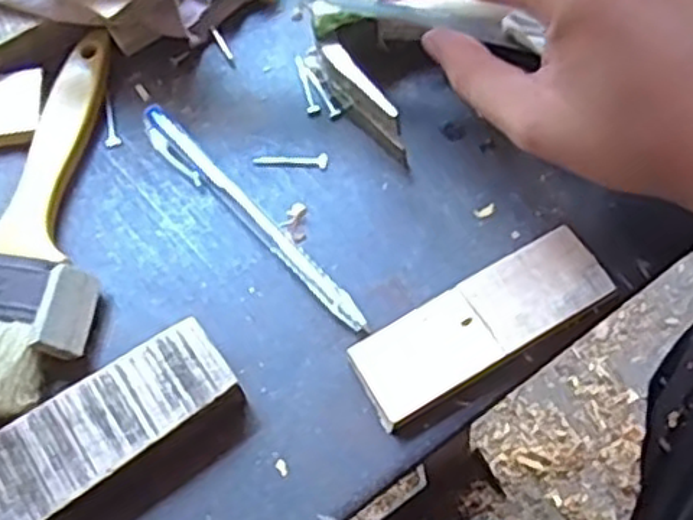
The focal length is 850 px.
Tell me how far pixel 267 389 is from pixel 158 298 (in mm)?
58

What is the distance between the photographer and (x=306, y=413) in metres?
0.306

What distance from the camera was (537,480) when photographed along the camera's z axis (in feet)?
3.168

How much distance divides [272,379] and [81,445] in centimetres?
7.0

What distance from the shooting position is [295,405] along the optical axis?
308 millimetres

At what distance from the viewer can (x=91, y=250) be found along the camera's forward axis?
1.130ft

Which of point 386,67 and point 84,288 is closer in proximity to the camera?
point 84,288

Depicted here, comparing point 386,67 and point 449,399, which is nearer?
point 449,399

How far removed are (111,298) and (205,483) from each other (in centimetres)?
8.3

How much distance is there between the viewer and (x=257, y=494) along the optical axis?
11.71 inches

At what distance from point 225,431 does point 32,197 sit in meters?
0.128

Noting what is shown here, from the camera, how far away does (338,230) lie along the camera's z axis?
33.7 centimetres

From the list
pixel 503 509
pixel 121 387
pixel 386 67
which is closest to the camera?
pixel 121 387

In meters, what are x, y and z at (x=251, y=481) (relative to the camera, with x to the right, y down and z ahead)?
(-0.033, 0.078, 0.300)

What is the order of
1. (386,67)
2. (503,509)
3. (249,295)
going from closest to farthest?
1. (249,295)
2. (386,67)
3. (503,509)

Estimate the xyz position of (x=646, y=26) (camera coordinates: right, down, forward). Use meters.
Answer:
(0.089, -0.070, 0.251)

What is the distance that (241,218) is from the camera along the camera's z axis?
0.341 meters

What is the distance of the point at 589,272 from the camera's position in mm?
307

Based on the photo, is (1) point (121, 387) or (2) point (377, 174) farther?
(2) point (377, 174)

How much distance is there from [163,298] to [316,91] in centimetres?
10.9

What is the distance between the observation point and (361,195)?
34.2cm

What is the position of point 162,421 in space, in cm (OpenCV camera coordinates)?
(-6.3, 5.5, 29.1)

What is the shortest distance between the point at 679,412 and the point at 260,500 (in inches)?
13.77
